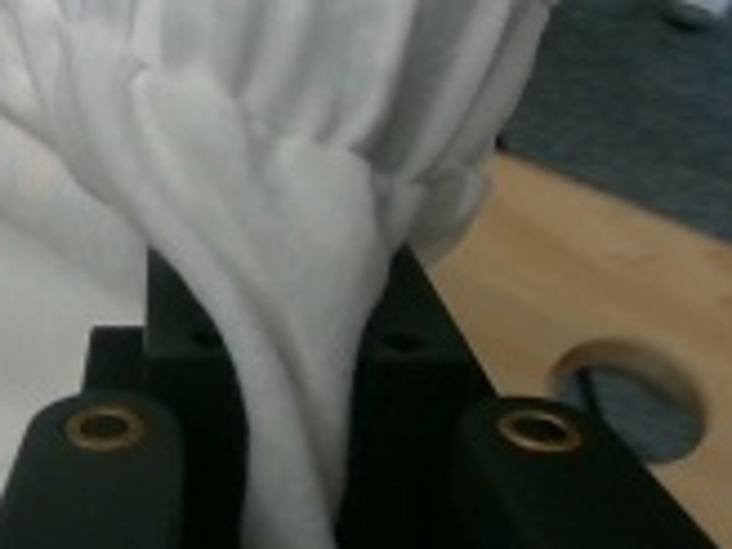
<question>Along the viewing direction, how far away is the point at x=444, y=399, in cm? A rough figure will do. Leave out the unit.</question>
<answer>8</answer>
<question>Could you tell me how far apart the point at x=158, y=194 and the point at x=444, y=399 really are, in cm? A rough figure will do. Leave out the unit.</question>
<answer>3</answer>
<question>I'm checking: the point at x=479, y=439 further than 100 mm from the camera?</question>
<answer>No.</answer>
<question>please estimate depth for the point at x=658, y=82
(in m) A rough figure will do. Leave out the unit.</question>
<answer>1.44</answer>
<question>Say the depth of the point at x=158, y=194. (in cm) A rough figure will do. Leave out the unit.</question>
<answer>9</answer>
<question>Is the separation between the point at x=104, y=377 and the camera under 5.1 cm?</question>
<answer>No.</answer>
